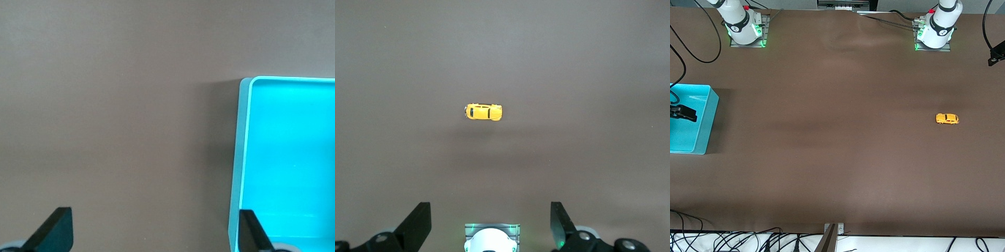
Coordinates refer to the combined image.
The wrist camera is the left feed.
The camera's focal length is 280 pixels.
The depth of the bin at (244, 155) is 40 centimetres.
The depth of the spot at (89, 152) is 51 centimetres.
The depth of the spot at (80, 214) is 54 centimetres.
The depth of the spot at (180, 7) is 45 centimetres.
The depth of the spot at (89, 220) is 55 centimetres.
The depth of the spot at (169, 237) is 55 centimetres.
